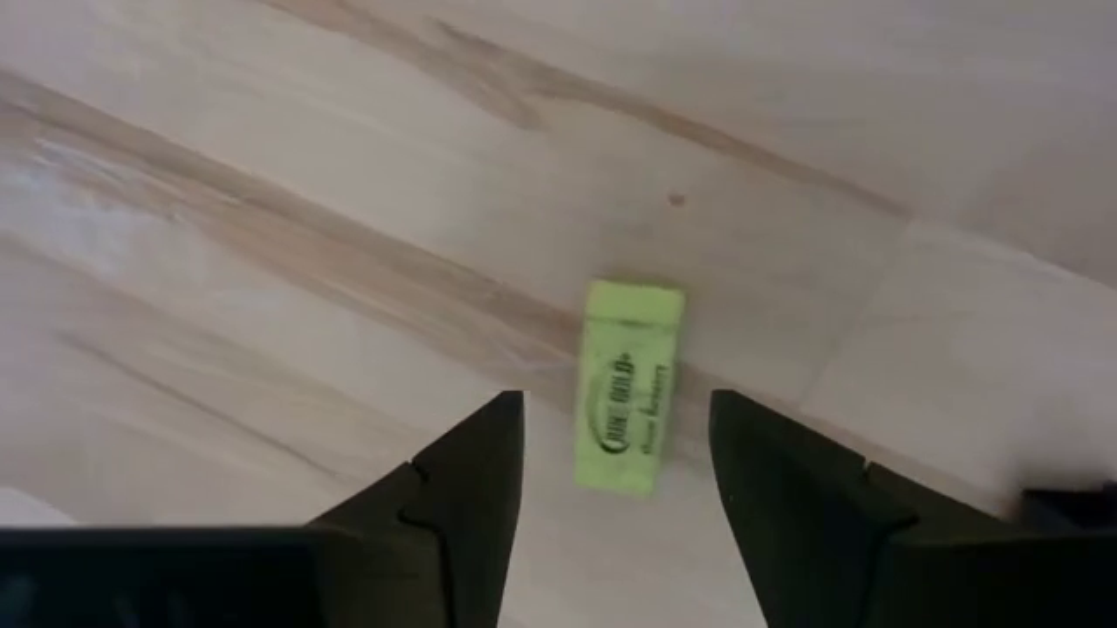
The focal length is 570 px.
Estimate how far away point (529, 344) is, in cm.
13.2
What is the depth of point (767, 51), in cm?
10.2
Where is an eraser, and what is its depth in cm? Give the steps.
Position in the image: (629, 388)
Edge pixels: (578, 380), (673, 393)
Span in the image = √((673 − 578)² + (393 − 380)²) = 96 px
Real span ≈ 2.1 cm
Depth = focal length × real span / span in the image = 570 × 2.1 / 96 = 12.5 cm
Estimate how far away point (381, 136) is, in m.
0.124
